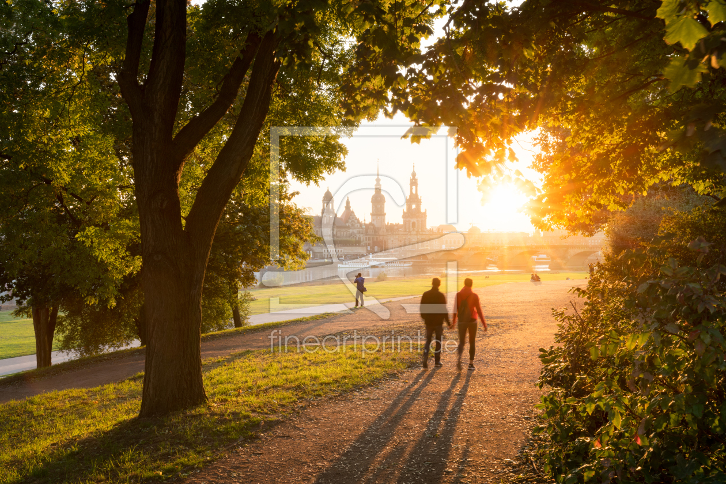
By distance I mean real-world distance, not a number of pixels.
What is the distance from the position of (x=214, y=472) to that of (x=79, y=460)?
1838 millimetres

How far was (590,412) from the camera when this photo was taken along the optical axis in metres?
2.97

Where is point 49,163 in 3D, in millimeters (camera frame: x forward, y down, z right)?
(10836, -2008, -8056)

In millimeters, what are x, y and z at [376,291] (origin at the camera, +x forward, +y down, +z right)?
(43719, 5173, 1405)

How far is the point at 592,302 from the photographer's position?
6352 millimetres

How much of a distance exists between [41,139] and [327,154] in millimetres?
7421

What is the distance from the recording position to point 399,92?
4.73 metres

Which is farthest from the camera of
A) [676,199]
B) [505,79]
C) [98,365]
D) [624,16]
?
[676,199]

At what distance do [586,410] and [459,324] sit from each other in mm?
6334

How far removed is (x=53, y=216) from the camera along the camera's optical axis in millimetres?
12594

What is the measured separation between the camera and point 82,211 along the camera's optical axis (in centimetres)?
1335

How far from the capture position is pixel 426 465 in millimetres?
4984

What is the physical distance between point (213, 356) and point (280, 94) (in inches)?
308

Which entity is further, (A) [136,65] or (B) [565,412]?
(A) [136,65]

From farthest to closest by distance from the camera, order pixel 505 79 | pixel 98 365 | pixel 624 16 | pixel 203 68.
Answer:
pixel 98 365 → pixel 203 68 → pixel 624 16 → pixel 505 79

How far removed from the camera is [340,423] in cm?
646

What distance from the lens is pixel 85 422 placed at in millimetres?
6922

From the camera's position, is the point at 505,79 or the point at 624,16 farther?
the point at 624,16

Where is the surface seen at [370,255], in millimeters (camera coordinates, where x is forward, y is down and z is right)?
(33594, 1080, 574)

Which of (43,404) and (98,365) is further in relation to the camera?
(98,365)

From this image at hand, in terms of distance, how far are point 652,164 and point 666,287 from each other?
692 centimetres

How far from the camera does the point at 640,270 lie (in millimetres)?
4570

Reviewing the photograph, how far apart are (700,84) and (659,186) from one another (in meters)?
17.4
